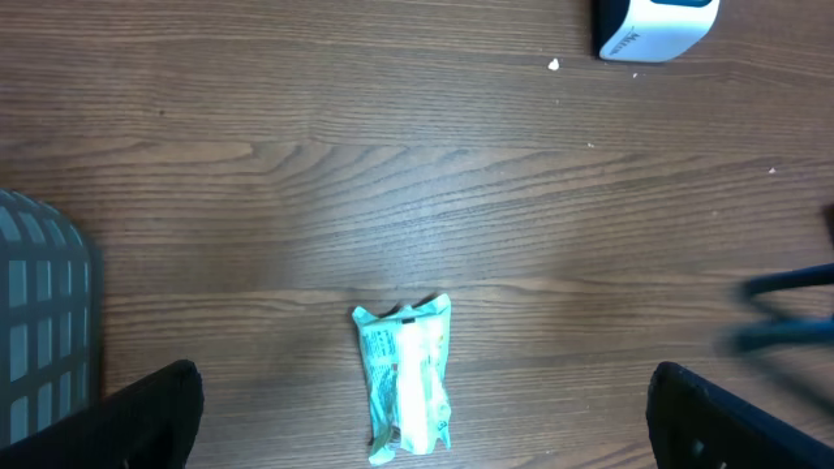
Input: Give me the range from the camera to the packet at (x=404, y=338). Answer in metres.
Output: 0.330
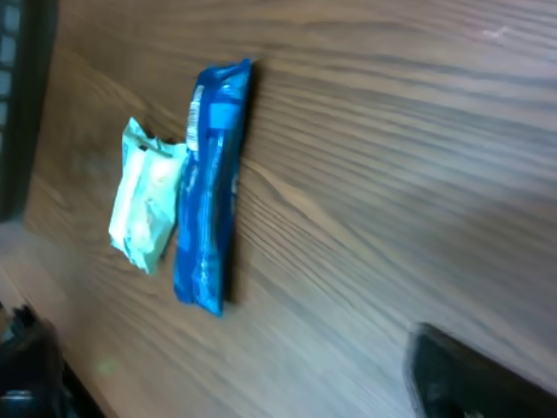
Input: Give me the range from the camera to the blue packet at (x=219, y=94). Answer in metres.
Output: 0.269
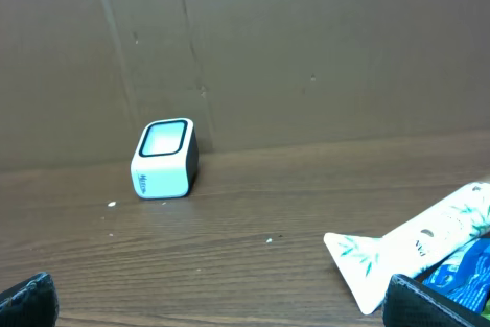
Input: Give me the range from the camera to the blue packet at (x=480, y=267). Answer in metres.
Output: 0.258
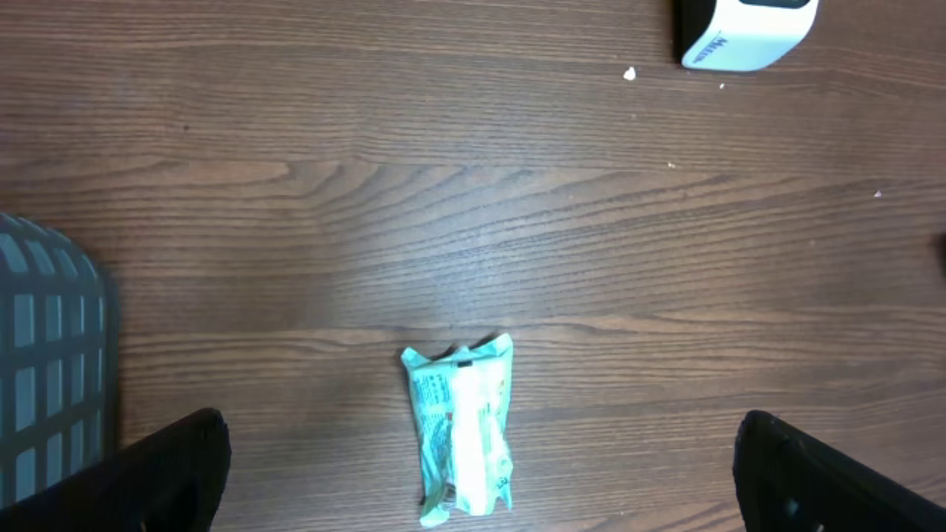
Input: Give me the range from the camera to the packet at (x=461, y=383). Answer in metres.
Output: 0.331
